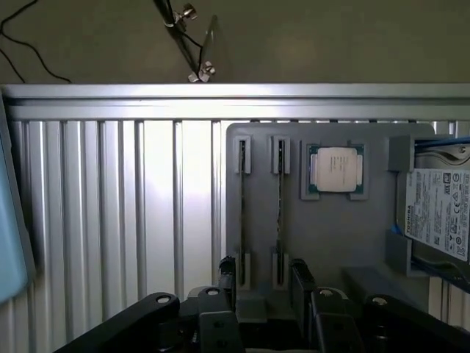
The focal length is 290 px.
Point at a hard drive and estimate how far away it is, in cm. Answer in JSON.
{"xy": [433, 217], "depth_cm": 22.4}
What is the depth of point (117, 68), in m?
1.121
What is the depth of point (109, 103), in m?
0.297
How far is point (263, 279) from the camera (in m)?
0.289
